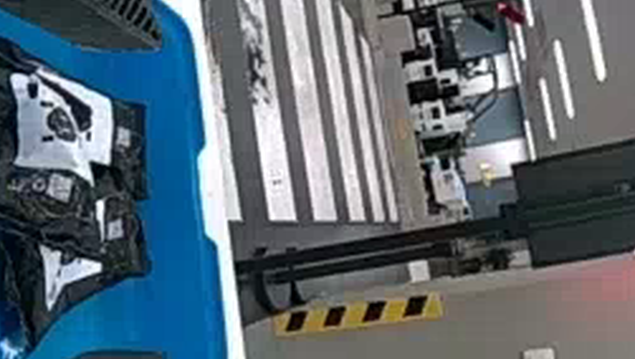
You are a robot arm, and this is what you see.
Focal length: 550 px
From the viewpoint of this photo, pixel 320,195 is 3.72 meters away.
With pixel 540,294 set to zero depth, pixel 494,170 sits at 5.19 meters.
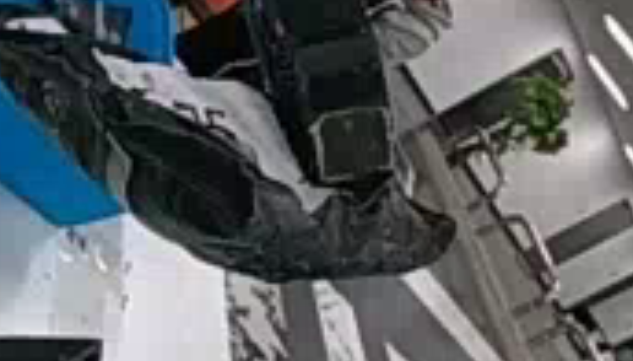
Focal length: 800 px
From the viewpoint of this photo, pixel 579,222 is 8.60 meters away.
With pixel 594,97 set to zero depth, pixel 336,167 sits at -8.05 meters.
